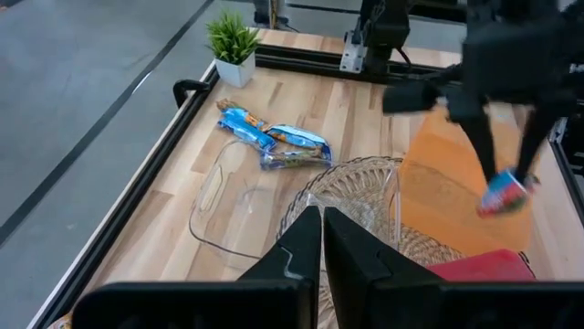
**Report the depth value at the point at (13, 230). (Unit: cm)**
137.1 centimetres

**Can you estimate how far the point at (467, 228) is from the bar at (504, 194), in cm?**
18.6 centimetres

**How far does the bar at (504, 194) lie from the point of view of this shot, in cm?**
23.2 centimetres

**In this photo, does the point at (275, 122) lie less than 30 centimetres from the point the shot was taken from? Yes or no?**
no

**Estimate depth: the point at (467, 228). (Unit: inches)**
15.5 inches

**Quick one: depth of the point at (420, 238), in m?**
0.454 metres

